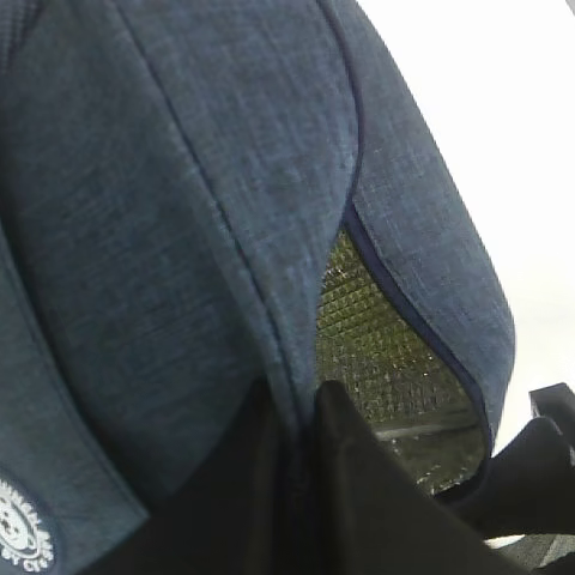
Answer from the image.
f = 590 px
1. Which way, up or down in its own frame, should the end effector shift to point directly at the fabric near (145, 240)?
up
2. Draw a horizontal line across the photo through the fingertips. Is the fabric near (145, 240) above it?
yes
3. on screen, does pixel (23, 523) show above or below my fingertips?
below
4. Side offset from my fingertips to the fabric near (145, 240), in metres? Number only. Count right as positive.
-0.030
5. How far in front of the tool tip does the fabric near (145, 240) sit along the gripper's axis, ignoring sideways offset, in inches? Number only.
0.2
